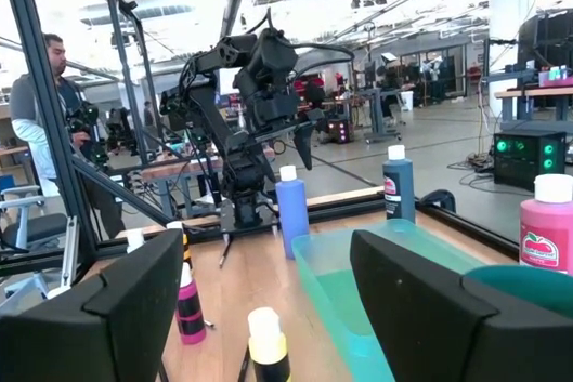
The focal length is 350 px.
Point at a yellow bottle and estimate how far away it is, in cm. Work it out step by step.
Location: (267, 338)
Edges: (249, 348), (286, 343)
Size in the image = sqrt((286 - 249)^2 + (348 - 343)^2) = 37 px
Physical size: about 3.3 cm
Distance from the camera = focal length * physical size / size in the image = 350 * 3.3 / 37 = 31.2 cm
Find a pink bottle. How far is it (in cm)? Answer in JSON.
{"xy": [554, 214], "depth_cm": 32.8}
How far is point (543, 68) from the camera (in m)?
3.06
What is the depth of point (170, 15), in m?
4.72
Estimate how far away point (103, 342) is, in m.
0.06
